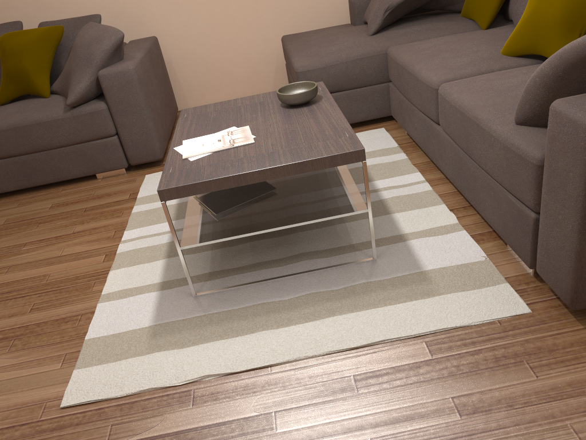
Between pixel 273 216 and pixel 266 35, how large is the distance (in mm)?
3052

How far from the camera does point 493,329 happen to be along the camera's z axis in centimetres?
184

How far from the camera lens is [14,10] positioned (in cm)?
448

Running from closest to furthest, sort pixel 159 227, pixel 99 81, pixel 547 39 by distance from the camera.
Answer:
pixel 547 39 → pixel 159 227 → pixel 99 81

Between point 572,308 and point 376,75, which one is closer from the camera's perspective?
point 572,308

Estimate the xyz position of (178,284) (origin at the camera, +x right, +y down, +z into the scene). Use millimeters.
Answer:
(-546, 308, 2428)

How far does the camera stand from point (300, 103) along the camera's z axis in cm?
265

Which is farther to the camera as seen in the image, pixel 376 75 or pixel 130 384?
pixel 376 75

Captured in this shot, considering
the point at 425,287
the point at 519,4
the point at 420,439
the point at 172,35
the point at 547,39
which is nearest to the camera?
the point at 420,439

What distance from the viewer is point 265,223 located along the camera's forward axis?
7.38 ft

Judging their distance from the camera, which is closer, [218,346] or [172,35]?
[218,346]

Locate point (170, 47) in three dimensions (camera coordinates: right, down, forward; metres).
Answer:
(-1.15, -1.61, 4.76)

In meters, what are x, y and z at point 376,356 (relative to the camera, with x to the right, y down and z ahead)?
(0.30, 0.49, 1.83)

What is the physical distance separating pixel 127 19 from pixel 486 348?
423 cm

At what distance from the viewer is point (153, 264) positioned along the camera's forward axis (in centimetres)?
262

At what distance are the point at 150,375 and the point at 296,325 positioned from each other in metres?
0.59

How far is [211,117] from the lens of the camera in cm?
276

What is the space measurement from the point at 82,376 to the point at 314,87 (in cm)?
172

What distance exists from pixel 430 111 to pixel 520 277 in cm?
115

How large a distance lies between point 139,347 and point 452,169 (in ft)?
5.80

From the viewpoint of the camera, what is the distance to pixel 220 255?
2587 millimetres

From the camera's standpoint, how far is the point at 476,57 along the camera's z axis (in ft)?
9.35

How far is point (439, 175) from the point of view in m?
2.94
